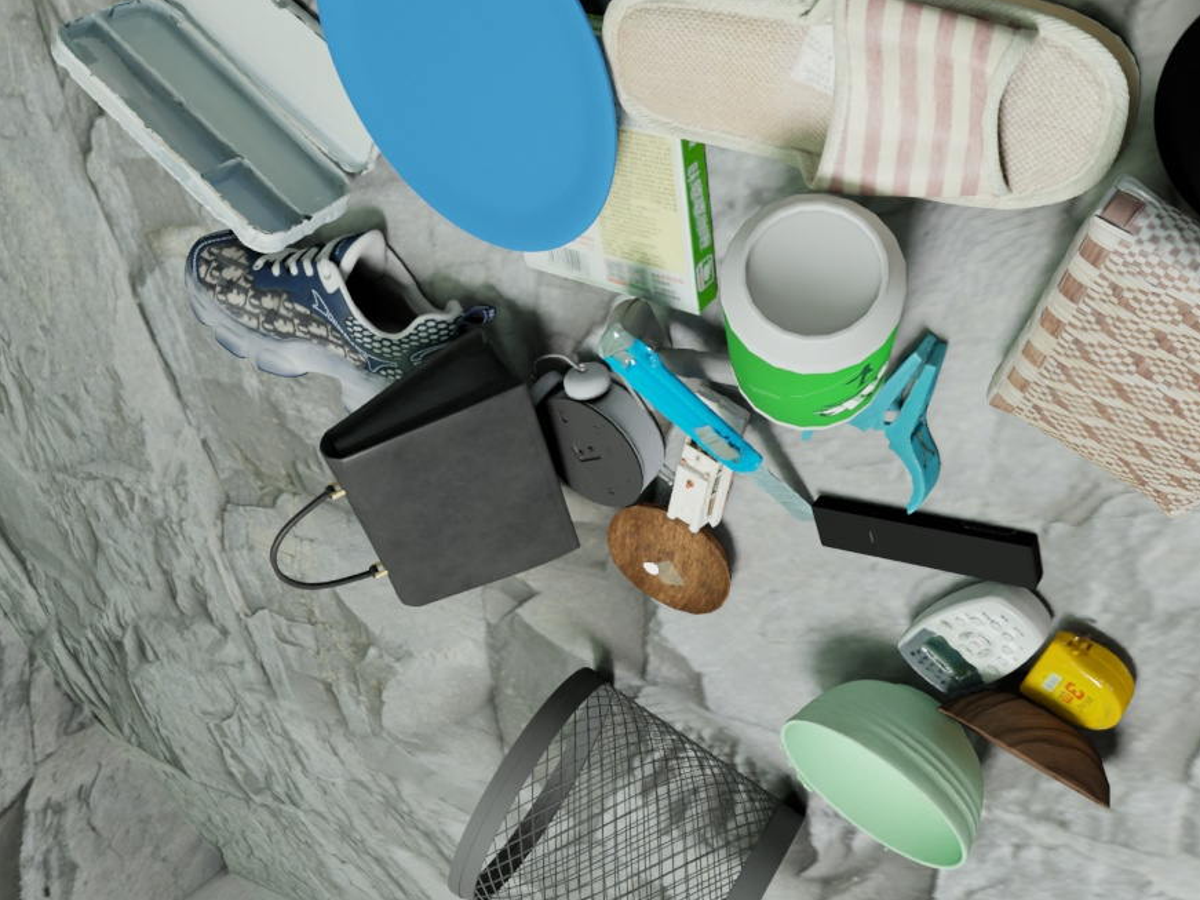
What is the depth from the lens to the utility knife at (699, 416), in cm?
77.6
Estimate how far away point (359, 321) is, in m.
0.883
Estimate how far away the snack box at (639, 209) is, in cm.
73.3
